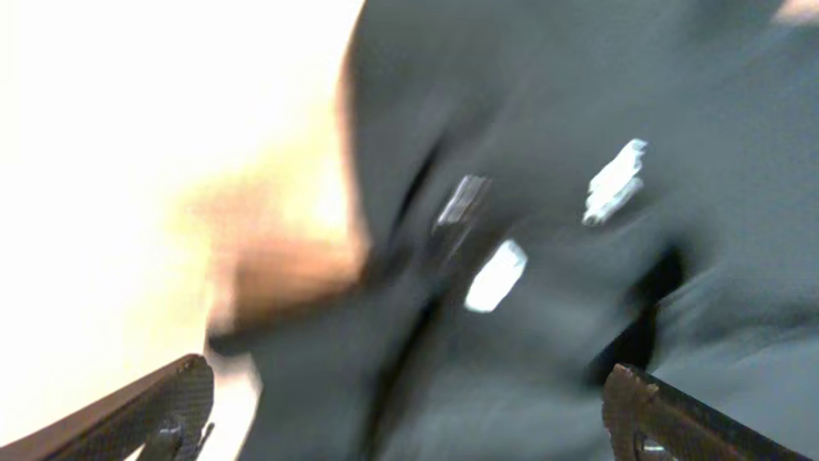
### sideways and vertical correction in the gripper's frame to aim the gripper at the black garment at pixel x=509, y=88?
right by 1.7in, then up by 1.9in

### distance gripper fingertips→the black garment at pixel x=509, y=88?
5.3in

